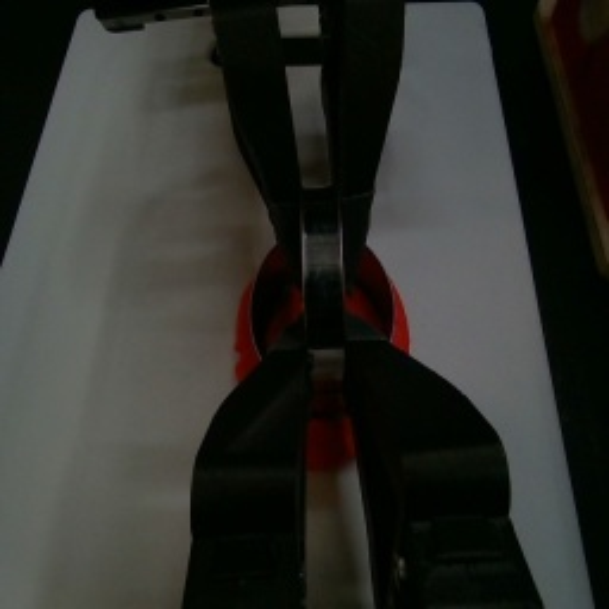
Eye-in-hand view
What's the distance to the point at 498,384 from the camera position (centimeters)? Around 16 centimeters.
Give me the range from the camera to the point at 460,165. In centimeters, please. Around 19 centimeters.
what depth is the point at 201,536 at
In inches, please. Around 3 inches.
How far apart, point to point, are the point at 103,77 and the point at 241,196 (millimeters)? Around 110 millimeters.
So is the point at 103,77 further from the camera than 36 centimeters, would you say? No.
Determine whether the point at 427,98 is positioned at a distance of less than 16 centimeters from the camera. No.
